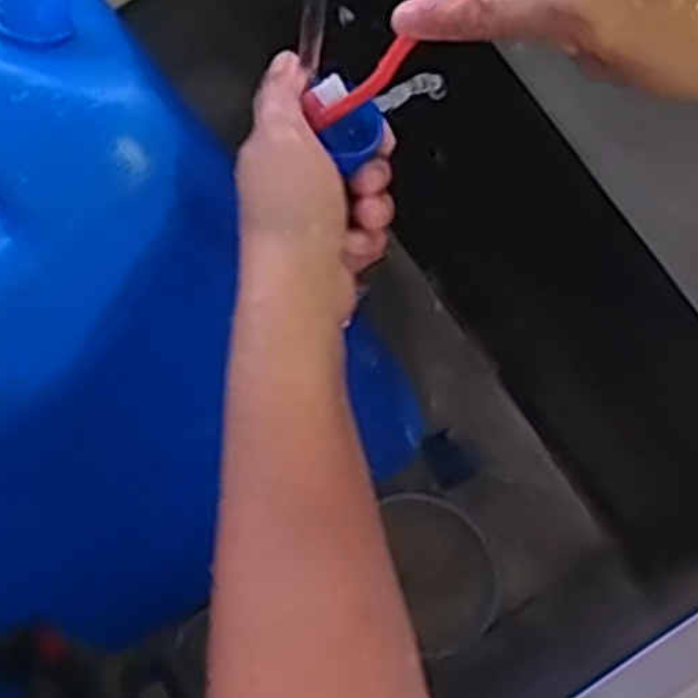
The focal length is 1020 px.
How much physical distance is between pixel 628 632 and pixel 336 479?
547 millimetres

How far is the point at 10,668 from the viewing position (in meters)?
0.70

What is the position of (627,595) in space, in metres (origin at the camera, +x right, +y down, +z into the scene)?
(0.216, 0.191, 0.848)

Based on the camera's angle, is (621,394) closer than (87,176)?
No

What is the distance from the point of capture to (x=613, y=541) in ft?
2.79

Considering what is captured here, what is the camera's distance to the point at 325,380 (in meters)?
0.39

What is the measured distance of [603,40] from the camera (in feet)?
1.11

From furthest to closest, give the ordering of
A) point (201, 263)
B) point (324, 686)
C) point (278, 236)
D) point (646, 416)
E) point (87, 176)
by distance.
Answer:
point (646, 416) → point (201, 263) → point (87, 176) → point (278, 236) → point (324, 686)

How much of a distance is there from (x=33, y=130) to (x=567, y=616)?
0.61m

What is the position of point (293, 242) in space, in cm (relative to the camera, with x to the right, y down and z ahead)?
(-2.1, -4.1, 38.5)

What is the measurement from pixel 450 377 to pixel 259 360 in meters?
0.54

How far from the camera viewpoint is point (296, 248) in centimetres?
38.6

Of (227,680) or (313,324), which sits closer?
(227,680)

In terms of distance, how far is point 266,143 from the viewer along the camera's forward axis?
400 millimetres

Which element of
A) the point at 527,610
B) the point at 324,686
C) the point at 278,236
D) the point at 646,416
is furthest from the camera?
the point at 527,610

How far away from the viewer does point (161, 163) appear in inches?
17.20

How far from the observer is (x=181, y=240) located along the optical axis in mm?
460

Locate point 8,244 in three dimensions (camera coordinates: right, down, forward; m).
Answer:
(-0.151, -0.046, 0.438)

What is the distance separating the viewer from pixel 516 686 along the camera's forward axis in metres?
0.85

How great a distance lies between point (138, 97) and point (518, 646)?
58.9 cm

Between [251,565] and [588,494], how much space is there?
1.792ft

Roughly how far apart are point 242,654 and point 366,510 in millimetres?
71

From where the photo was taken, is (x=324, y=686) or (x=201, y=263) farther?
(x=201, y=263)
